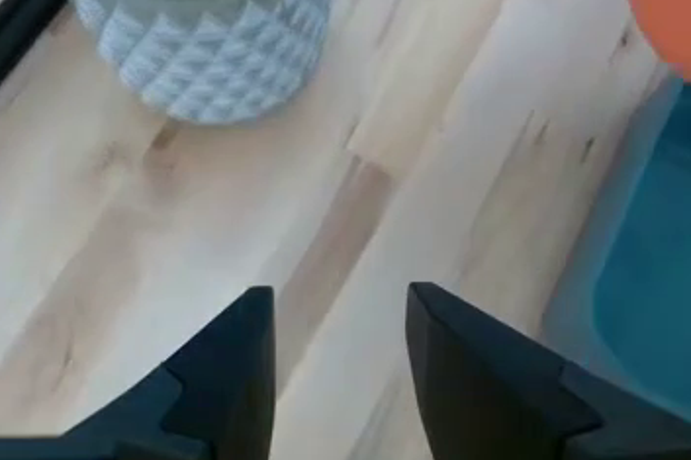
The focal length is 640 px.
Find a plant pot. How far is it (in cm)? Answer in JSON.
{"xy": [212, 51], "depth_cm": 27.6}
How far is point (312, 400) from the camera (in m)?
0.32
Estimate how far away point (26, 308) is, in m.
0.34
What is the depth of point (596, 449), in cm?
5.5
